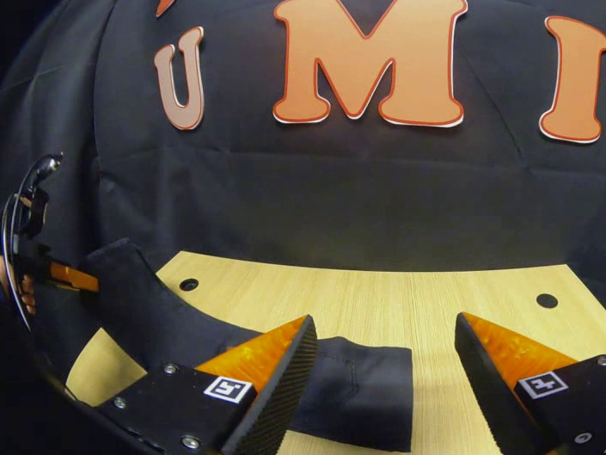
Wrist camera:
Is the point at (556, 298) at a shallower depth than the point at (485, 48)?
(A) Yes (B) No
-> (B) No
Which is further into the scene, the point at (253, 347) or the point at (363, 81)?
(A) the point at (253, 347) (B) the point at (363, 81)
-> (B) the point at (363, 81)
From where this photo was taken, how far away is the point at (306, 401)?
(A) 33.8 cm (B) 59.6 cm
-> (A) 33.8 cm
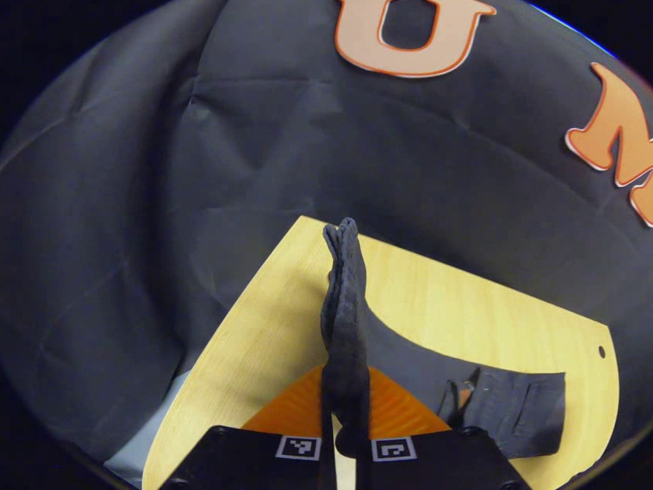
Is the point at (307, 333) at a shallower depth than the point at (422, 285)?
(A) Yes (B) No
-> (A) Yes
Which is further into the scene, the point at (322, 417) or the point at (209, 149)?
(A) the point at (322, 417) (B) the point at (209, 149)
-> (B) the point at (209, 149)
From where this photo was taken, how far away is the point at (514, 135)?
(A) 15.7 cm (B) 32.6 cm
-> (B) 32.6 cm
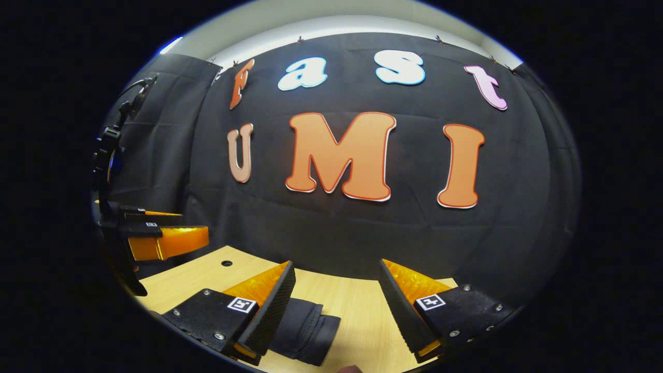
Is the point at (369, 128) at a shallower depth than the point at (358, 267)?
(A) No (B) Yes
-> (B) Yes
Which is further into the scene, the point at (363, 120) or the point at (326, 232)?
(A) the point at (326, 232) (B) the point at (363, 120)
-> (A) the point at (326, 232)
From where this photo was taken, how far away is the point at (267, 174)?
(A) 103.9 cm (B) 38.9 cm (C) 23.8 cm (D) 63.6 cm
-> (D) 63.6 cm
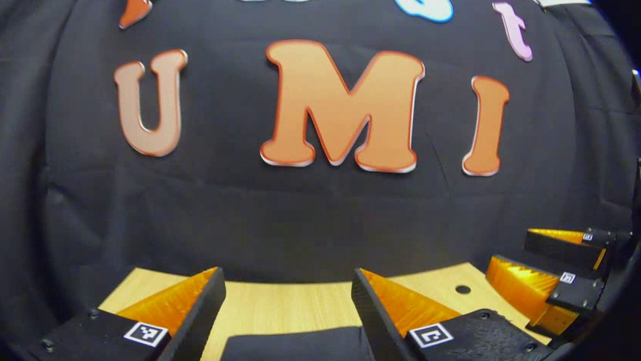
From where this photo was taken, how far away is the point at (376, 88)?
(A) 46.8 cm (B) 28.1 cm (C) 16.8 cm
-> (A) 46.8 cm
